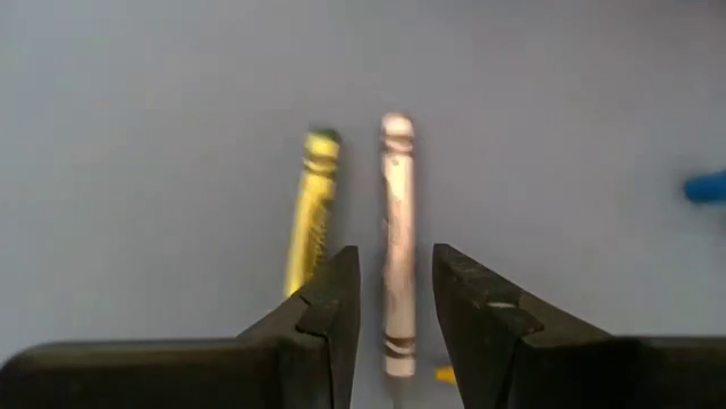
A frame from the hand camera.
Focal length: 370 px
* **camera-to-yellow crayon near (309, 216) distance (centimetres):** 10.8
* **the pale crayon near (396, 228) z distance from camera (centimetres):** 11.0
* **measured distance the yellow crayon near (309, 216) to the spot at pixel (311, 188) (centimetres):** 0.8
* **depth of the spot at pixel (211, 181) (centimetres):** 11.4
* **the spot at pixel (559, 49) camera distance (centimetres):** 12.0
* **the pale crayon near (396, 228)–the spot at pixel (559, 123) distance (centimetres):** 6.4
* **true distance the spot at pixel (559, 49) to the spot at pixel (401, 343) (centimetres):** 10.7
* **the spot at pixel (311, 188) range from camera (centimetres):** 10.9
